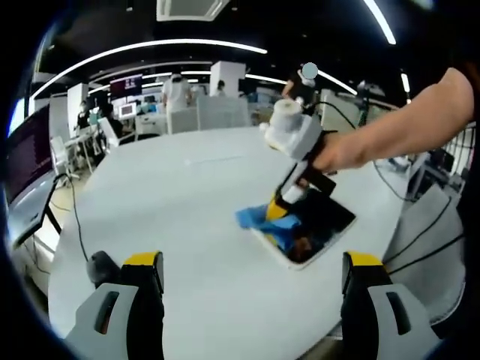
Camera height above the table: 0.22 metres
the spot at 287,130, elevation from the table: 0.18 metres
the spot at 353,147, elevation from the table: 0.18 metres
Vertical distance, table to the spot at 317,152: 0.16 metres
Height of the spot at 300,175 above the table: 0.12 metres
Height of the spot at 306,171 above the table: 0.13 metres
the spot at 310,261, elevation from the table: 0.00 metres
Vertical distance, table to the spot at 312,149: 0.16 metres
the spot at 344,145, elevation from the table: 0.18 metres
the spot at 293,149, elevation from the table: 0.16 metres
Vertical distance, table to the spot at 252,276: 0.00 metres
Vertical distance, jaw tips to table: 0.11 metres
